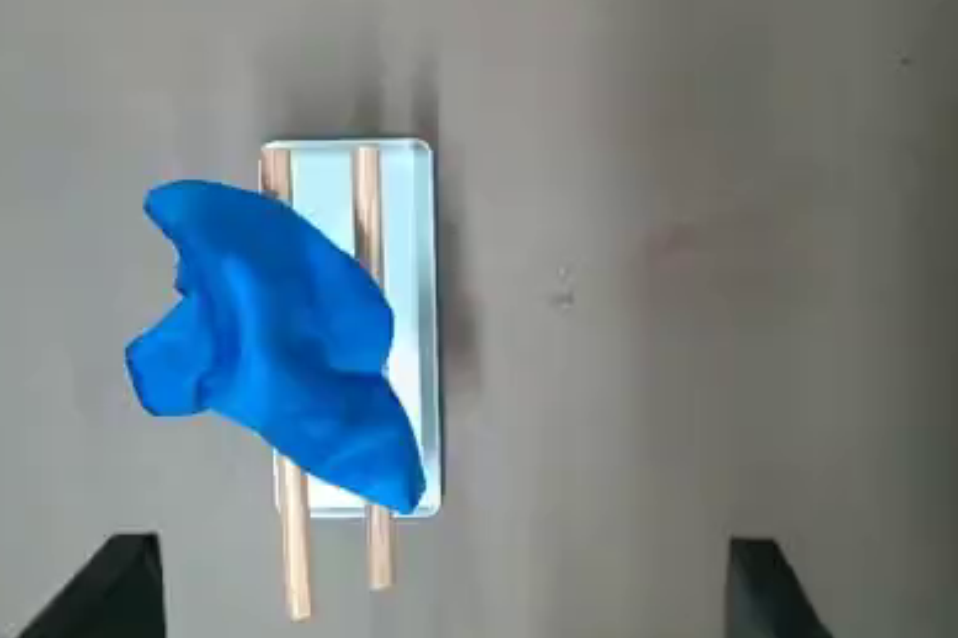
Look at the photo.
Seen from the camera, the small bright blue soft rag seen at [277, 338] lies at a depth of 42.5 cm.
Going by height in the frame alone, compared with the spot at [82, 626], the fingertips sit higher.
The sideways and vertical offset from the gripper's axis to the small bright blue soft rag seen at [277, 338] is 9.6 cm left and 2.6 cm down.
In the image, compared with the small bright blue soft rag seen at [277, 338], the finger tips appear lower.
